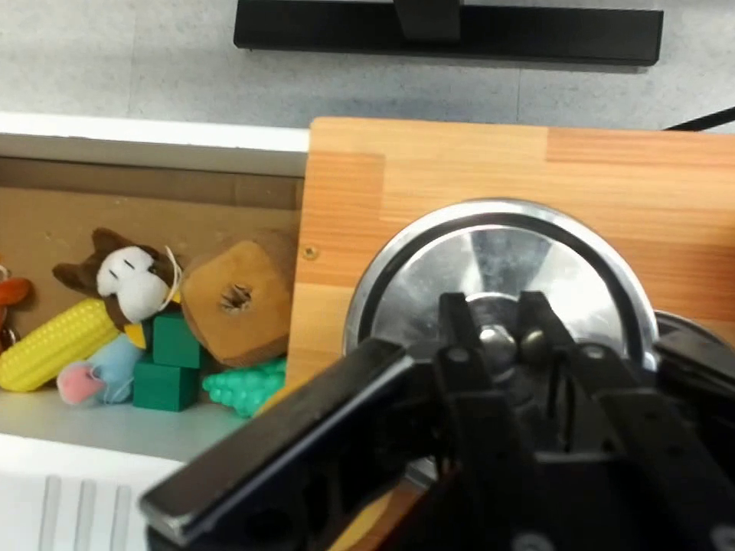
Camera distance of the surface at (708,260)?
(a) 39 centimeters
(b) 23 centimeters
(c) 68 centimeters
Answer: (b)
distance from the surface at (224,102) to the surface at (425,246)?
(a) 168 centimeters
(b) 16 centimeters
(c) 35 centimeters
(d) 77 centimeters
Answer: (d)
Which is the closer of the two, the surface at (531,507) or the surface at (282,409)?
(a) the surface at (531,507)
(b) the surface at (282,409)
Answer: (a)
